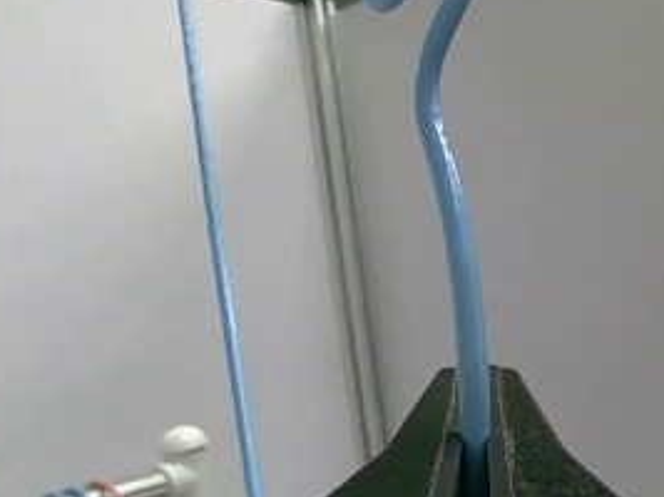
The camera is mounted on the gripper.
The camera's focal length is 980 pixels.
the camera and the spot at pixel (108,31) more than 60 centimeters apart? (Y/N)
Y
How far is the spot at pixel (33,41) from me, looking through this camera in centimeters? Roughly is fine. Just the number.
84
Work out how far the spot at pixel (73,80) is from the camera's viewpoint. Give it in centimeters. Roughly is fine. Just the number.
86
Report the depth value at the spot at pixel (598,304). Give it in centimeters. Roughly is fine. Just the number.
86
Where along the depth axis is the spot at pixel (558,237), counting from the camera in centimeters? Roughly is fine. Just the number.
88
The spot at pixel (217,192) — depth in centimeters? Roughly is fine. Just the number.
94
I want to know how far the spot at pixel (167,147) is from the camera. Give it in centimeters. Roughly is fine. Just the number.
92
